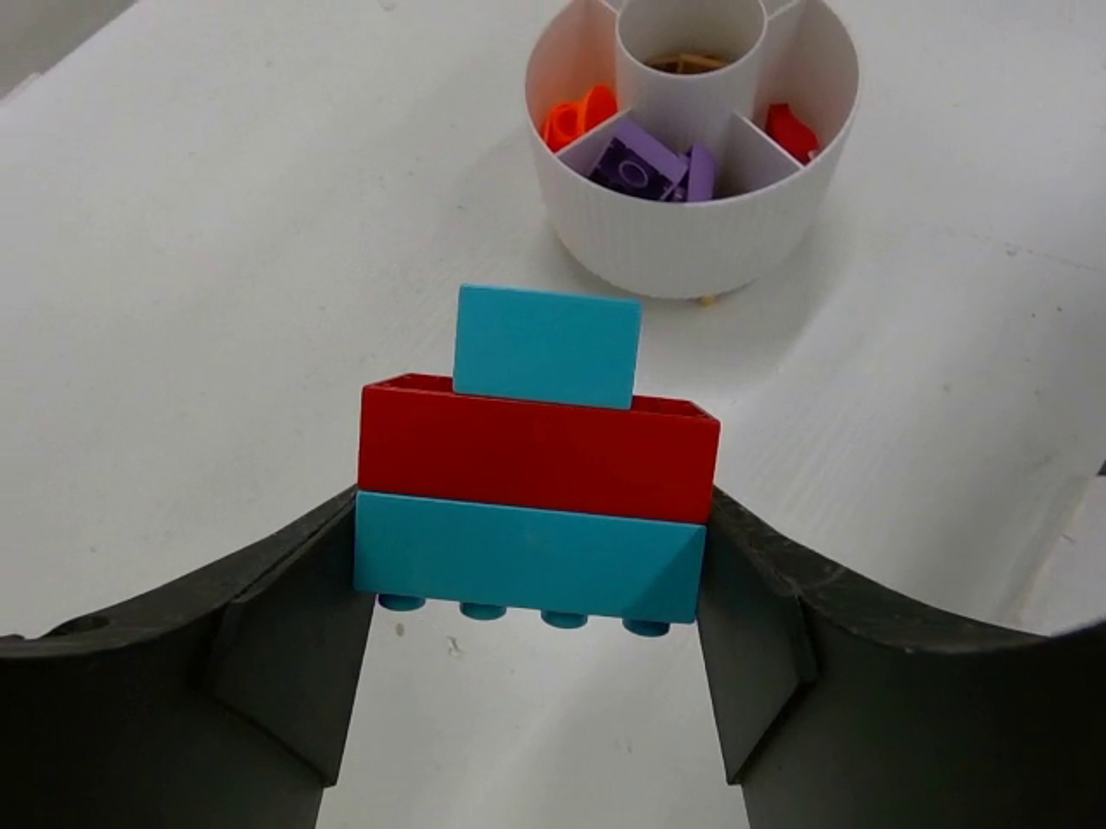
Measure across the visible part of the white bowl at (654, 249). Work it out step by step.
Real span ~ 13.0 cm
Edges: (533, 149), (842, 149)
Span in pixels = 842 - 533 = 309 px
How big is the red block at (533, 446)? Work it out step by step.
Real span ~ 6.3 cm
Edges: (361, 429), (714, 464)
Span in pixels = sqrt((714 - 361)**2 + (464 - 429)**2) = 355 px
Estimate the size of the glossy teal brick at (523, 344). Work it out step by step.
Real span ~ 3.2 cm
Edges: (457, 338), (636, 355)
Span in pixels = sqrt((636 - 457)**2 + (355 - 338)**2) = 180 px
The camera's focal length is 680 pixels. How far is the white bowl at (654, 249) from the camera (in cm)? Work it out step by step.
Distance from the camera = focal length * real span / span in pixels = 680 * 13.0 / 309 = 28.6 cm
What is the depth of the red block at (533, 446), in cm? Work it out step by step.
Distance from the camera = focal length * real span / span in pixels = 680 * 6.3 / 355 = 12.1 cm
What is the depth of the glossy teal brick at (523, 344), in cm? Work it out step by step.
Distance from the camera = focal length * real span / span in pixels = 680 * 3.2 / 180 = 12.1 cm
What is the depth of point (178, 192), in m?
0.434
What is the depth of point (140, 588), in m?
0.337
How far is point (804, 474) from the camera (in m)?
0.322
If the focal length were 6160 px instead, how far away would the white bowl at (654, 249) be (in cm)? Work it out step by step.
Distance from the camera = focal length * real span / span in pixels = 6160 * 13.0 / 309 = 259.2 cm
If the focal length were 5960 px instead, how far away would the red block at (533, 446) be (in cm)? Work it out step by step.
Distance from the camera = focal length * real span / span in pixels = 5960 * 6.3 / 355 = 105.8 cm
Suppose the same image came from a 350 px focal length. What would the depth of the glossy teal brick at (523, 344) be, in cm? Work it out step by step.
Distance from the camera = focal length * real span / span in pixels = 350 * 3.2 / 180 = 6.2 cm
